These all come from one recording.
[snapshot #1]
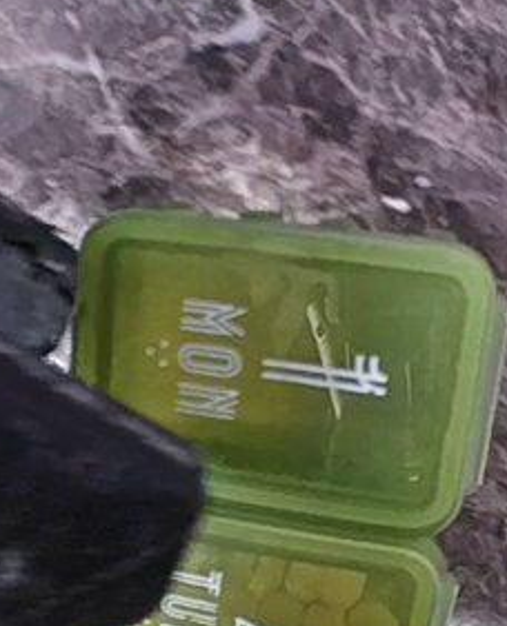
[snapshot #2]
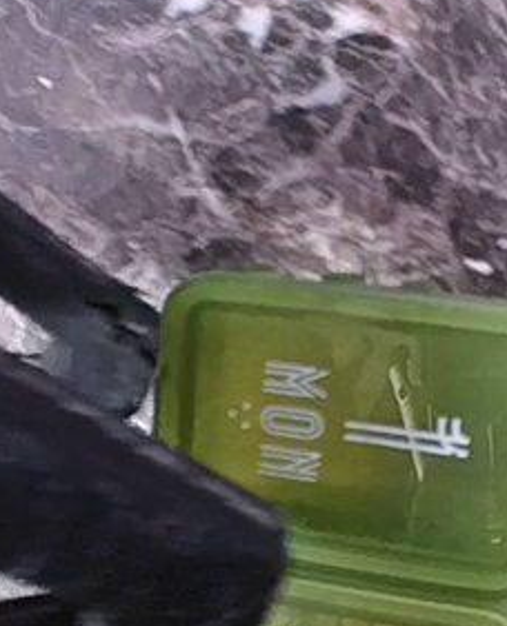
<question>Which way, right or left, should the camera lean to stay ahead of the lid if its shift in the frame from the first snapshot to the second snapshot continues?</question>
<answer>right</answer>
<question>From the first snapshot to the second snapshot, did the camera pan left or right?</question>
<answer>left</answer>
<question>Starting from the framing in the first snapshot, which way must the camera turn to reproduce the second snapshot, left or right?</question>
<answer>left</answer>
